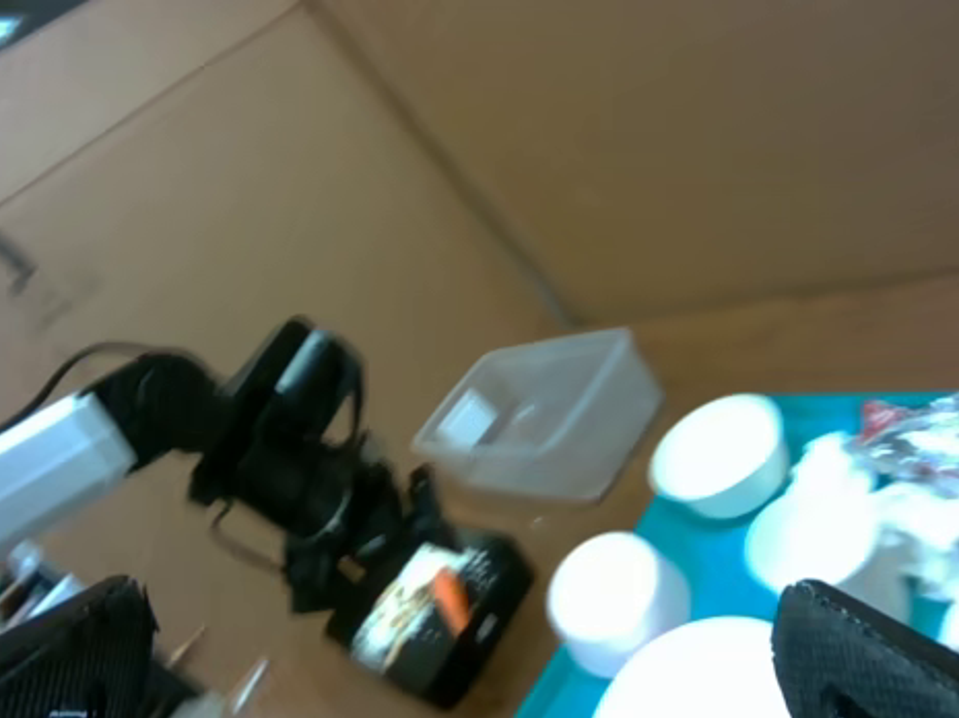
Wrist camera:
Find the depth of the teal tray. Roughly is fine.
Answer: About 572 millimeters
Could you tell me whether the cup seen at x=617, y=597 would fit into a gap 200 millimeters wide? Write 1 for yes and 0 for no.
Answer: 1
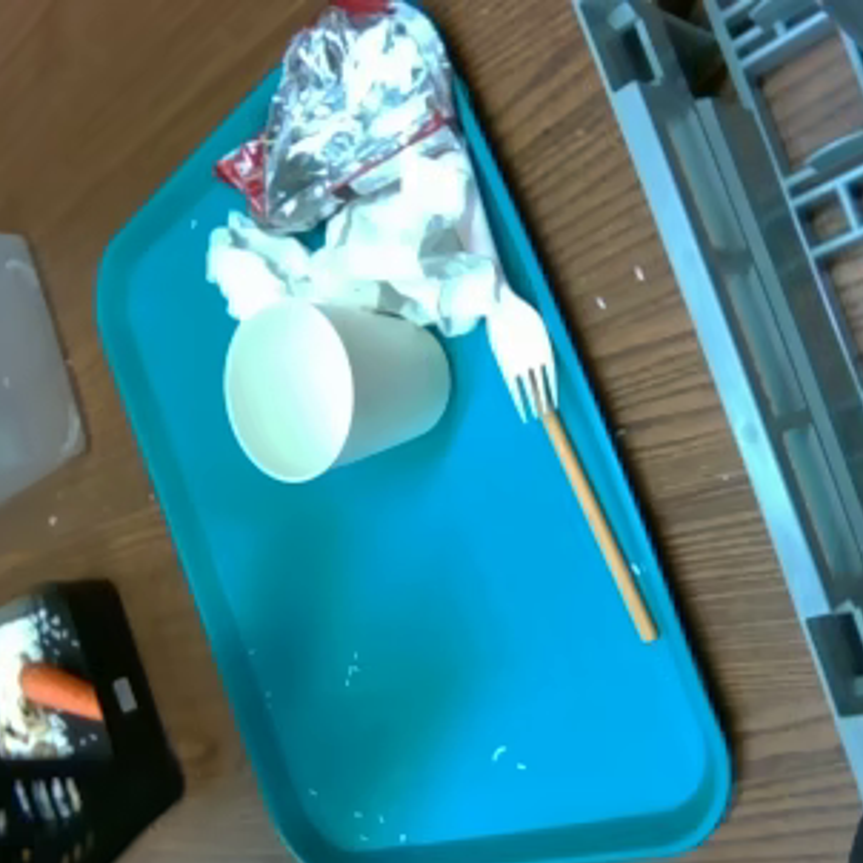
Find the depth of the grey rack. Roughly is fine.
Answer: About 283 millimeters
